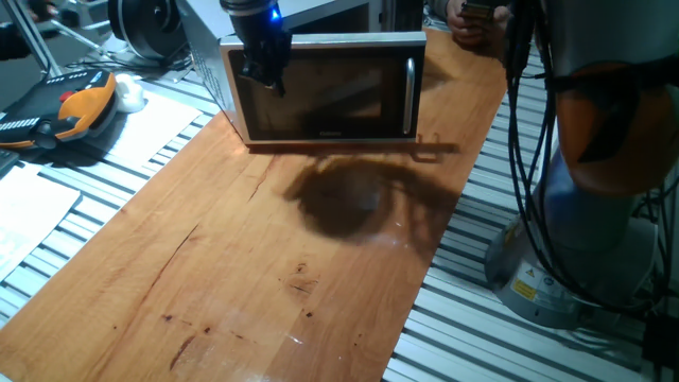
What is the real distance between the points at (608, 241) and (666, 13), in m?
0.32
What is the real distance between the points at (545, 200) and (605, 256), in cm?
10.6
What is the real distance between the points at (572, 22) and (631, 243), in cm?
35.0
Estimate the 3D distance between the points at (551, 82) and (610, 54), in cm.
6.8
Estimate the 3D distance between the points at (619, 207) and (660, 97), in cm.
12.1
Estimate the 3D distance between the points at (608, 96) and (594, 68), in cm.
3.0
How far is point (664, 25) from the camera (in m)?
0.44
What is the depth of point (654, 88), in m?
0.46
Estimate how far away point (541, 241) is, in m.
0.69
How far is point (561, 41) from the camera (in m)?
0.49
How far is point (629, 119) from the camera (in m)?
0.47
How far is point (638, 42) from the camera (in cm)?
44.6
